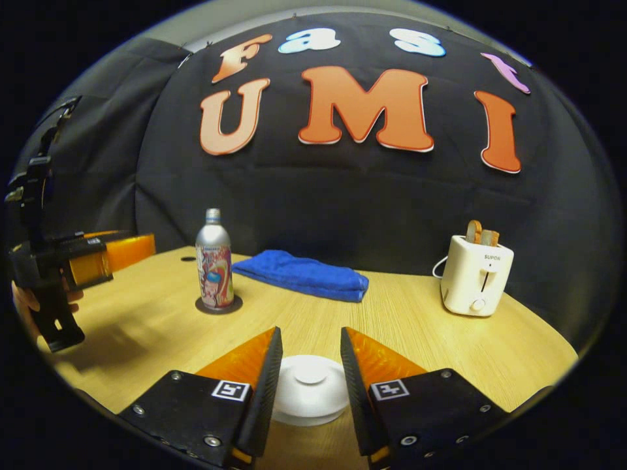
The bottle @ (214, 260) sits 31.7 centimeters from the camera.
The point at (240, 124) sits 57.1 centimeters from the camera.
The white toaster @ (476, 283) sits 29.7 centimeters from the camera.
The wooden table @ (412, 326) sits 31.4 centimeters from the camera.
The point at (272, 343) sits 11.1 centimeters from the camera.
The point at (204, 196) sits 69.6 centimeters from the camera.
